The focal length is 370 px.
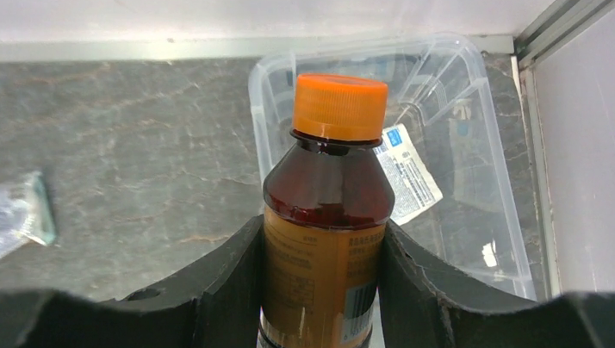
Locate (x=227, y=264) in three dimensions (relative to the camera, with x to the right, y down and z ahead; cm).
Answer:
(-2.0, 2.3, 9.3)

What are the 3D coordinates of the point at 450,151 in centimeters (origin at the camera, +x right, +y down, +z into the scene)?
(13.3, -2.1, 34.0)

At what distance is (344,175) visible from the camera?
0.366 ft

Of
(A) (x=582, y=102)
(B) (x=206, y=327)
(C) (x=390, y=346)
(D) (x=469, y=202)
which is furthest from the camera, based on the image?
(A) (x=582, y=102)

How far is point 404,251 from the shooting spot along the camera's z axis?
0.101m

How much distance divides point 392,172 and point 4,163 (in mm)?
372

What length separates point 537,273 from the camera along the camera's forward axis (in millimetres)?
352

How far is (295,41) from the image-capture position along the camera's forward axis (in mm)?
394

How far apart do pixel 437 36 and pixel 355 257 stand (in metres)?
0.218

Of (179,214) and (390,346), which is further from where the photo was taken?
(179,214)

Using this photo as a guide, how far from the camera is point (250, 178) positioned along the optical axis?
0.367 meters

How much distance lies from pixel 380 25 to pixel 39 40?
1.144 ft

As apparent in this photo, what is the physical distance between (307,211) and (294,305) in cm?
3.3

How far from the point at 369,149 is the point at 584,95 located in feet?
1.118

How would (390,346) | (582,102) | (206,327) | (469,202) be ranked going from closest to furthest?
1. (206,327)
2. (390,346)
3. (469,202)
4. (582,102)

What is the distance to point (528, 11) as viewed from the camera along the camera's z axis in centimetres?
37.2

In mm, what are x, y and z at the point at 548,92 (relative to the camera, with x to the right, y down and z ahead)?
(262, -88, 392)

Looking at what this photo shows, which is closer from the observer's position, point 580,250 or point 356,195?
point 356,195

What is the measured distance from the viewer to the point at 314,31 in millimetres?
392

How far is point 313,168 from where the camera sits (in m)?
0.112

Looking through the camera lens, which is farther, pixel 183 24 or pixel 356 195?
pixel 183 24

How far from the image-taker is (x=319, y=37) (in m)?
0.399

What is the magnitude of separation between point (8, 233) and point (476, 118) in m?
0.409
